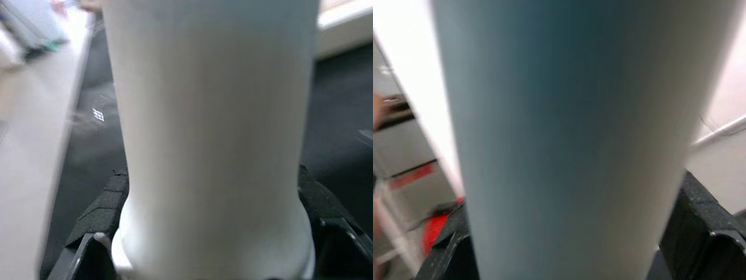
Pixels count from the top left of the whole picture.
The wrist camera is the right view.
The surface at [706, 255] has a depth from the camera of 6 cm.
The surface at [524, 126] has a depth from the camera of 4 cm.
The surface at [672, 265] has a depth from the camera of 7 cm.
